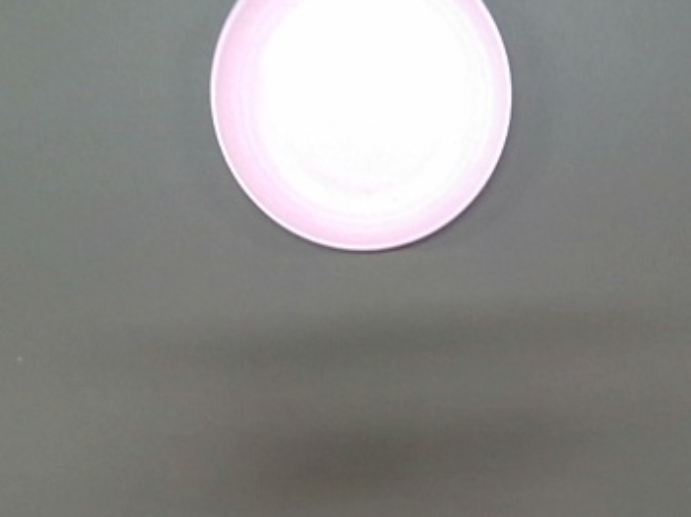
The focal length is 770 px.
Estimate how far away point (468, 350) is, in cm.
56.6
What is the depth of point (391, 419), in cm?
57.9
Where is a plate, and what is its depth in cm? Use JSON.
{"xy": [362, 91], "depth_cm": 52.0}
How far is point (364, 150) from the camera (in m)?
0.529
